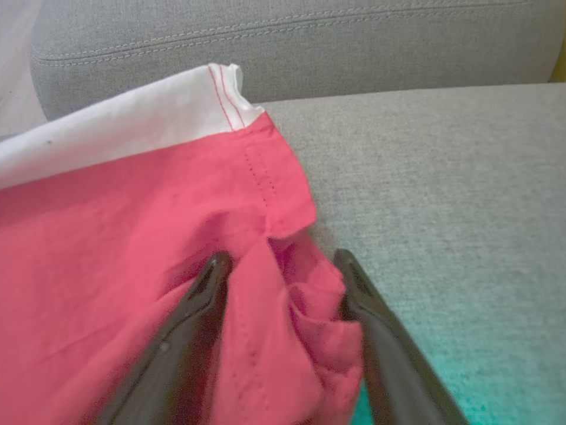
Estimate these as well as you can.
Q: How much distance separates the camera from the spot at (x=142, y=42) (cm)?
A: approx. 26.3 centimeters
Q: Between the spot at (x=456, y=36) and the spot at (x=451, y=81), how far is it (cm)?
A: approx. 4.1 centimeters
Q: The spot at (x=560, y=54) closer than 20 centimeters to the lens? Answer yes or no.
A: no
